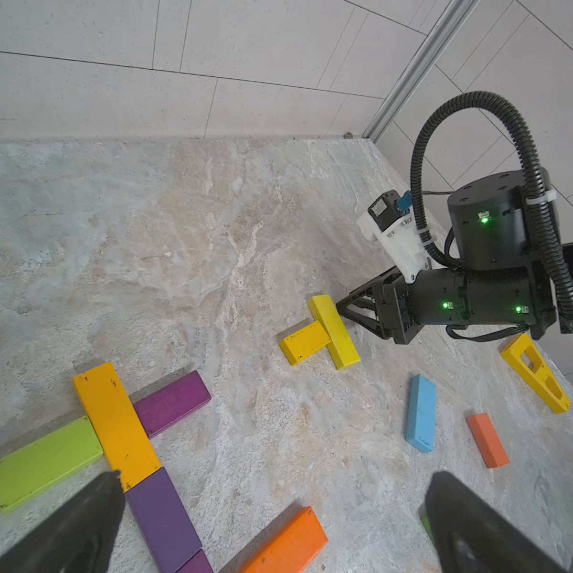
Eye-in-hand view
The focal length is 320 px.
- L/R of the purple crossbar block at (180, 397) w.r.t. gripper: left
- the purple crossbar block at (180, 397) approach depth from fingertips: 143 mm
